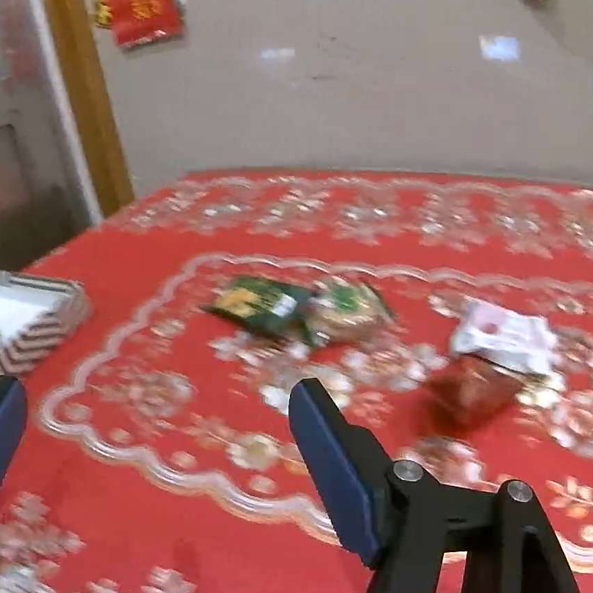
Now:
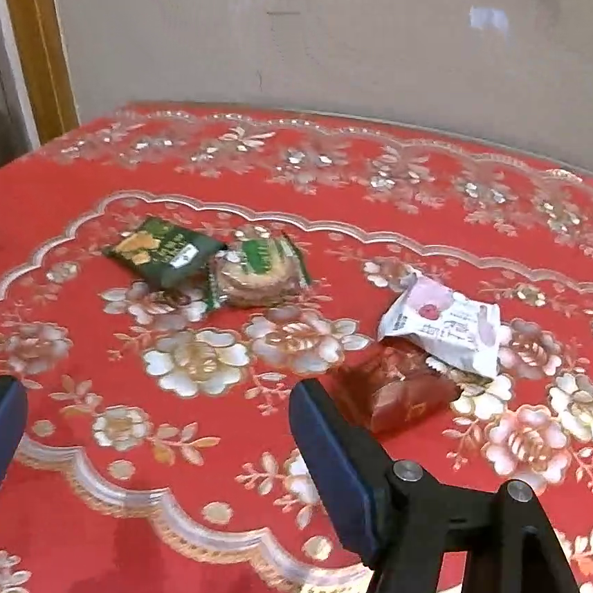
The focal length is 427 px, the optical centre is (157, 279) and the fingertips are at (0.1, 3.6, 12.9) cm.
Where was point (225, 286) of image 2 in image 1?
[322, 328]
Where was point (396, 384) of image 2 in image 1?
[474, 388]
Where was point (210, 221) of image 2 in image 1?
[293, 275]
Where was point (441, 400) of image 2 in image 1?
[509, 396]
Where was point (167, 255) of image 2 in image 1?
[268, 306]
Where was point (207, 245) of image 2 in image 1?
[302, 295]
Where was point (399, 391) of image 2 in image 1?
[477, 393]
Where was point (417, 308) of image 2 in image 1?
[479, 326]
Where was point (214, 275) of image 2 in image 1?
[310, 319]
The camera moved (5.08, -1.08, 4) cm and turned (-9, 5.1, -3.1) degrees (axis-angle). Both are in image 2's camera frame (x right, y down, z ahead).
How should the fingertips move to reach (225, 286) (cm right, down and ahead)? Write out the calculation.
Same point in image 1: (322, 328)
Lens distortion: too large to triangulate
Depth by eye ~ 26.9 cm
Right of the camera = (x - centre x) * depth / focal length = (225 - 157) * 26.9 / 427 = 4.3 cm
Down from the camera = (y - centre y) * depth / focal length = (286 - 279) * 26.9 / 427 = 0.4 cm
Offset = (right, down, depth) - fingertips = (4.3, 0.4, 26.9) - (0.1, 3.6, 12.9) = (4.2, -3.2, 14.0) cm
If I closed now, would that point be between the fingertips? no
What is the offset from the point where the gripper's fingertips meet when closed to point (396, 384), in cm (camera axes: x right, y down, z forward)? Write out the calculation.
Same point in image 1: (474, 388)
Lens distortion: too large to triangulate
Depth by eye ~ 16.7 cm
Right of the camera ~ 10.9 cm
Down from the camera ~ 4.8 cm
Offset = (right, down, depth) - fingertips = (10.9, 4.8, 16.7) - (0.1, 3.6, 12.9) = (10.8, 1.2, 3.8) cm
If I closed now, would that point be between the fingertips? no
